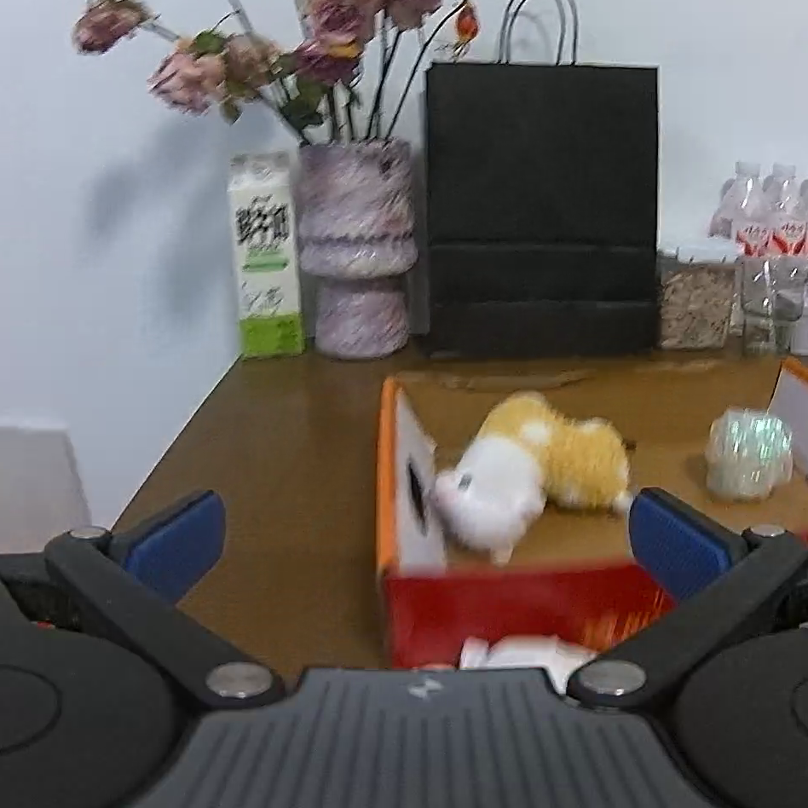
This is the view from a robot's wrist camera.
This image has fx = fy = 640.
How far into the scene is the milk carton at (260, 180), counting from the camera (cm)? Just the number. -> 67.6
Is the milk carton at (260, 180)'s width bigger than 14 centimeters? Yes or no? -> No.
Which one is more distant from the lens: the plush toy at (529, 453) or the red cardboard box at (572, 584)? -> plush toy
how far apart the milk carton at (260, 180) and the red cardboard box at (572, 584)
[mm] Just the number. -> 566
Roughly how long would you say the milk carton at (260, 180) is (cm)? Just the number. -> 23.2
